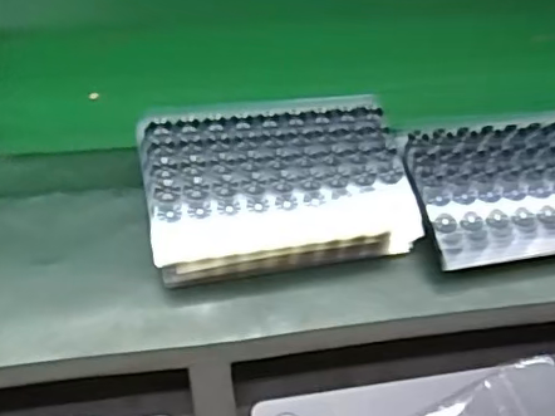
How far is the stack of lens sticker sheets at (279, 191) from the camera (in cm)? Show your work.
Endpoints: (145, 205), (405, 170)
Real size ~ 16.2 cm
Size in the image = sqrt((405 - 145)**2 + (205 - 170)**2) = 262 px
Focal length ~ 700 px
Distance = focal length * real size / size in the image = 700 * 16.2 / 262 = 43.3 cm
